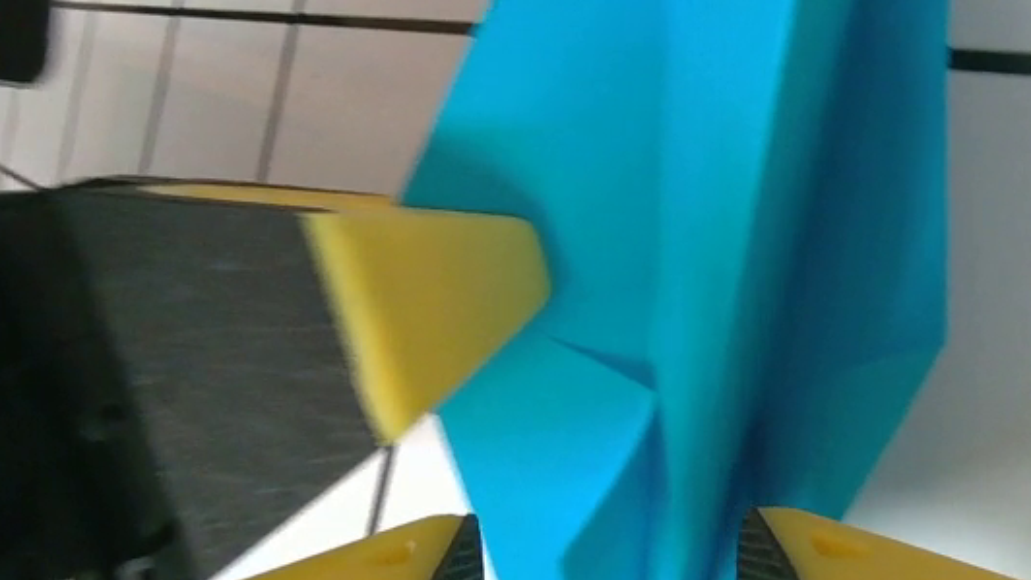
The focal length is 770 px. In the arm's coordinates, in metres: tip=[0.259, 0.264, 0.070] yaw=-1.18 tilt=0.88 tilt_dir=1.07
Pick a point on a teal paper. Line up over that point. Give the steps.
Teal paper: at (700, 86)
Spot straight below the gripper: (783, 507)
Gap right in the image ≈ 0.009 m (measured in the arm's xy plane; from this camera angle, the point appears left of the landing spot)
Gap up in the image ≈ 0.061 m
Image right, in the arm's axes = (cos(yaw), sin(yaw)) = (cos(-1.18), sin(-1.18)) = (0.381, -0.925)
Image up, in the arm's axes = (-sin(yaw), cos(yaw)) = (0.925, 0.381)
Move = gap right * image right + gap up * image up = 0.009 * (0.381, -0.925) + 0.061 * (0.925, 0.381) = (0.060, 0.015) m
New position = tip + move = (0.259, 0.264) + (0.060, 0.015) = (0.319, 0.279) m
Length of the move = sqrt(0.060^2 + 0.015^2) = 0.062 m
Lined up before moving (within 0.02 m)? 0.062 >= 0.02, so no
